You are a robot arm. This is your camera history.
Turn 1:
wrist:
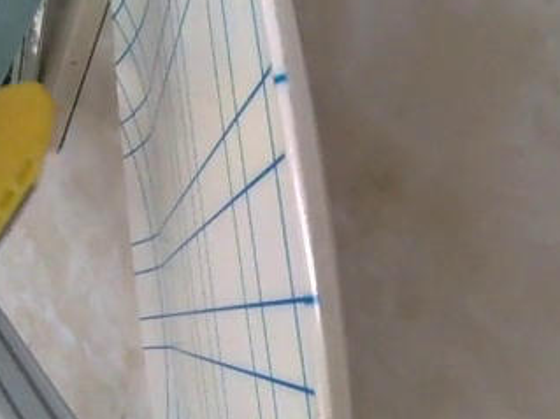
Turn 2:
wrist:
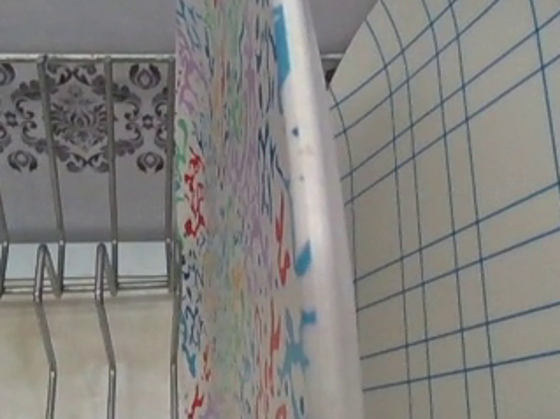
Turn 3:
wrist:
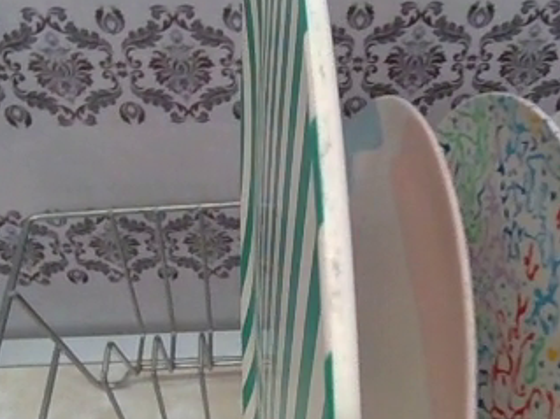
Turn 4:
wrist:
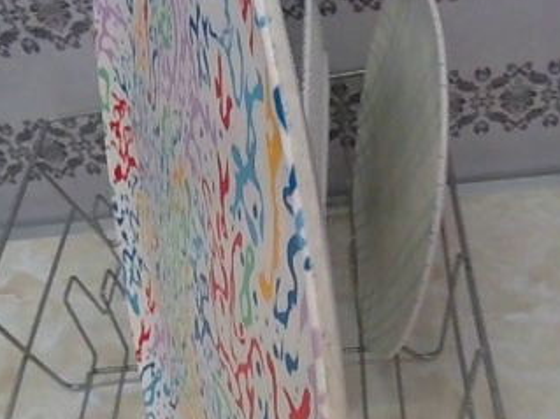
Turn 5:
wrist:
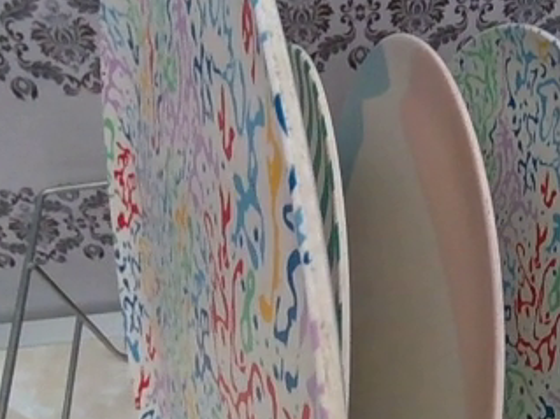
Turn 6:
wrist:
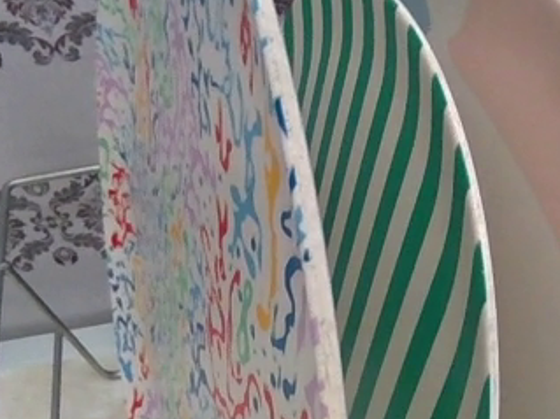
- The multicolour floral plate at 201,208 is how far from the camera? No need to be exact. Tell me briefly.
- I'd estimate 169mm.
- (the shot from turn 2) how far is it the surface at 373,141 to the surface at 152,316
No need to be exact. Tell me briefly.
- It comes to 147mm.
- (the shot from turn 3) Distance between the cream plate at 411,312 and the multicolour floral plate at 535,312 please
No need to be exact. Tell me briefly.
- 51mm or so.
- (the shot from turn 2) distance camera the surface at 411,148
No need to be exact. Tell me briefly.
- The camera is 251mm from the surface at 411,148.
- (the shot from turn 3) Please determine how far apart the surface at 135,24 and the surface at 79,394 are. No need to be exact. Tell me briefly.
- About 247mm.
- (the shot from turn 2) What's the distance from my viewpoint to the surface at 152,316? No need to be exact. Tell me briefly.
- It's about 347mm away.
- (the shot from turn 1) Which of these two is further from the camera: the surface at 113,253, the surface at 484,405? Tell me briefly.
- I think the surface at 113,253.
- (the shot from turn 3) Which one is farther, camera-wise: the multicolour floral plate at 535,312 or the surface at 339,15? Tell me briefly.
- the surface at 339,15
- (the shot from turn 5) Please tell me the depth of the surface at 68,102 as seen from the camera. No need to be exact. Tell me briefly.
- Approximately 384mm.
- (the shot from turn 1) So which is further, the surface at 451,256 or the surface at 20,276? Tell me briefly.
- That's the surface at 20,276.
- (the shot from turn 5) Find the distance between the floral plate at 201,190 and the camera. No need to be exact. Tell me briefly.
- It's roughly 172mm from the lens.
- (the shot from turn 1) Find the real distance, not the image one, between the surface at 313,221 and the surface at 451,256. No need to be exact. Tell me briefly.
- Somewhere around 123mm.
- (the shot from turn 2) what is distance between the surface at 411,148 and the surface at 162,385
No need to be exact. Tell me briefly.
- It comes to 164mm.
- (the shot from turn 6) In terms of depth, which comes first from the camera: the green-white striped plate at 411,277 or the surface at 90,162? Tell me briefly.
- The green-white striped plate at 411,277, by the look of it.
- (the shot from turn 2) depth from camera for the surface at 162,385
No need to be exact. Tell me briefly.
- I'd say 325mm.
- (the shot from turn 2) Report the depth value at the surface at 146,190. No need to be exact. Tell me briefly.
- 361mm.
